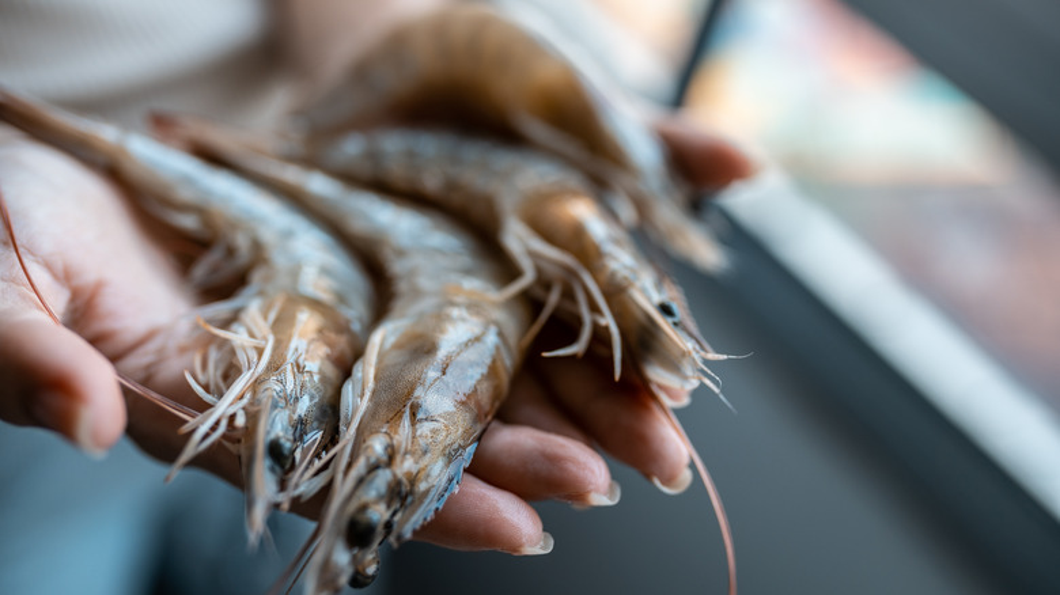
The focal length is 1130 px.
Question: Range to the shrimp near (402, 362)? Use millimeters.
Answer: 227mm

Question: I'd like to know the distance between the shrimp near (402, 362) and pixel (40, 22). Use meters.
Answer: 0.150m

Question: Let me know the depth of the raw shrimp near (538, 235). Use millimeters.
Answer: 276mm

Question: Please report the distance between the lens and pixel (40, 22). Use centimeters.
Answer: 29.5cm

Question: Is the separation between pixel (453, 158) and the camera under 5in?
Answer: No

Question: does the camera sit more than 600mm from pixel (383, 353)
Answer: No

